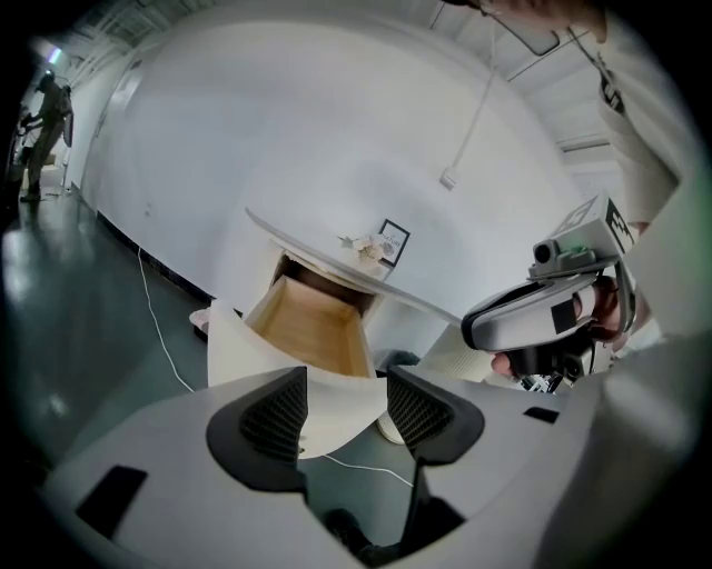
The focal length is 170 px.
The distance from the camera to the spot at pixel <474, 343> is 9.5 centimetres.
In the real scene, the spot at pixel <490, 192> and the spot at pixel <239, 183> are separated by 144.5 centimetres, point to point.
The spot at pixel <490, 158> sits 72.1 centimetres from the camera.
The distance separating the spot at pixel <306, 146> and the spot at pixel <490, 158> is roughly 108.5 centimetres.
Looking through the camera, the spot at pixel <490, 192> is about 78.7 centimetres away.
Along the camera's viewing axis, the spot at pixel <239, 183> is 71.2 centimetres out.
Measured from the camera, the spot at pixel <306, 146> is 68.3 centimetres away.
